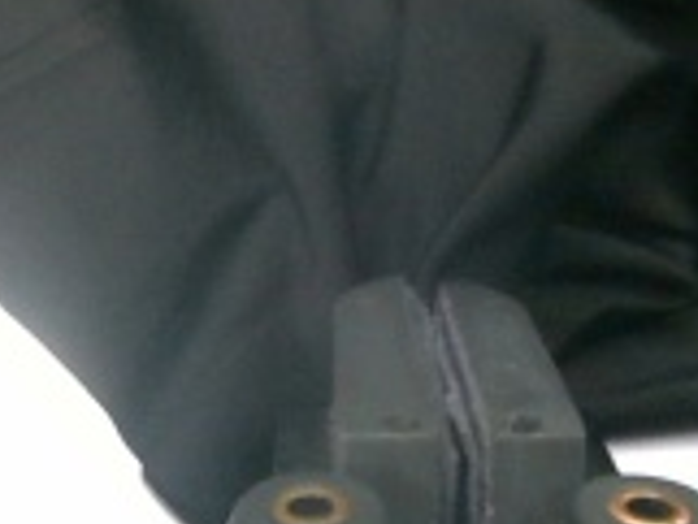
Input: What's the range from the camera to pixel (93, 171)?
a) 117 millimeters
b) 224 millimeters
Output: a
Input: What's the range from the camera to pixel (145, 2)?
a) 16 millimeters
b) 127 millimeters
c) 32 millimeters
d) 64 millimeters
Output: b
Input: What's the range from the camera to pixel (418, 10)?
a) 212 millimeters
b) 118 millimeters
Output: b
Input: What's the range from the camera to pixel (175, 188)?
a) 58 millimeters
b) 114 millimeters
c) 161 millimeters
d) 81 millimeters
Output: b
